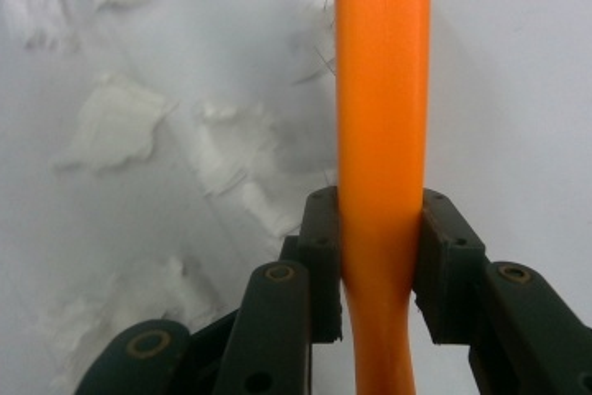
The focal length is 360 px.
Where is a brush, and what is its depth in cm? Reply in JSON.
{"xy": [382, 124], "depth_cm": 8.3}
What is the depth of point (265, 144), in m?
0.18
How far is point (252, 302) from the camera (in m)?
0.06
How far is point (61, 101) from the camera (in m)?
0.17
